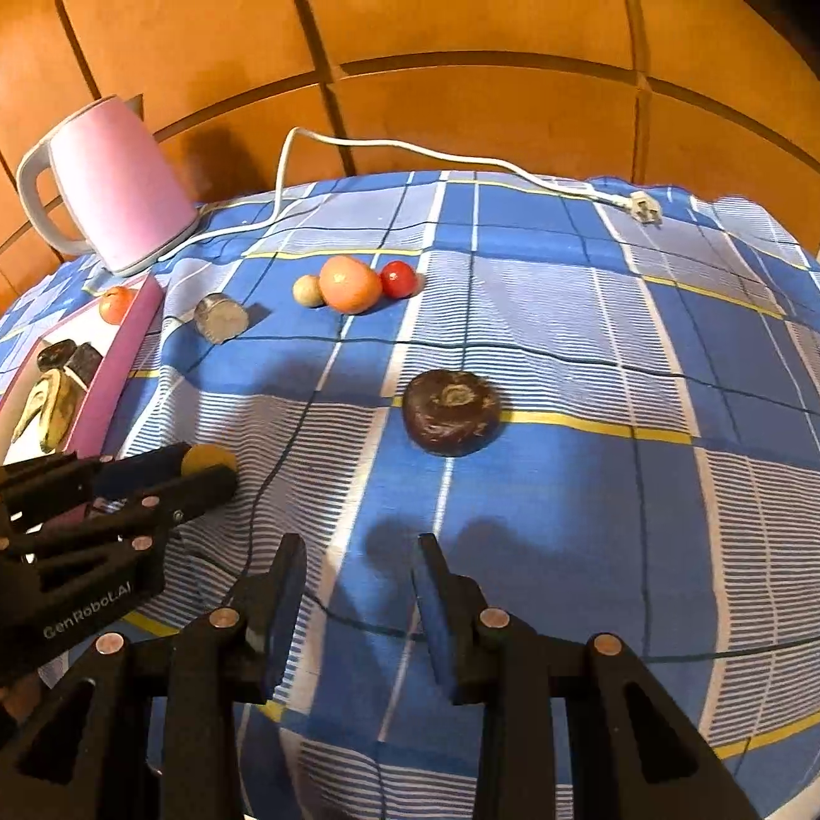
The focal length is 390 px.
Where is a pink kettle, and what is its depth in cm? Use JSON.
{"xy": [122, 195], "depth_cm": 32.1}
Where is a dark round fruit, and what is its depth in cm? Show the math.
Position in the image: (448, 408)
Opposite edges: (402, 410), (499, 416)
Size in pixels = √((499 − 402)² + (416 − 410)²) = 97 px
Physical size ≈ 4.3 cm
Distance = focal length × physical size ÷ size in pixels = 390 × 4.3 ÷ 97 = 17.3 cm
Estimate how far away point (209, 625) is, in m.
0.073
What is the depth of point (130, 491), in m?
0.159
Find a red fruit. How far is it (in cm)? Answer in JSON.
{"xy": [399, 280], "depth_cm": 23.9}
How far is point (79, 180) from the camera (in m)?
0.285
